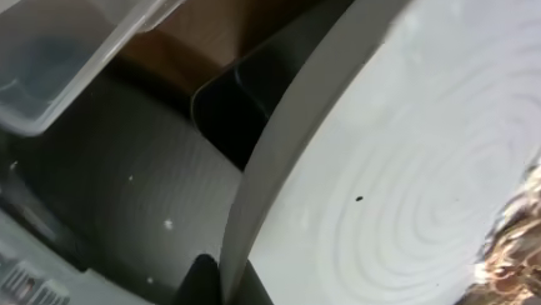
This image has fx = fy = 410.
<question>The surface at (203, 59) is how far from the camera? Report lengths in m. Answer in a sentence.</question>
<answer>It's about 0.239 metres away.</answer>
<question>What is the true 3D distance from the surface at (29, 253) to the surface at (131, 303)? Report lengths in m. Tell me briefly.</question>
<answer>Roughly 0.151 metres.</answer>
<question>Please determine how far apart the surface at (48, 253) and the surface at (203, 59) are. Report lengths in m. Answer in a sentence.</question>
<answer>That's roughly 0.386 metres.</answer>
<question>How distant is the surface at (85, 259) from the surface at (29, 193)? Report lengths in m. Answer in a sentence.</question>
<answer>It comes to 0.114 metres.</answer>
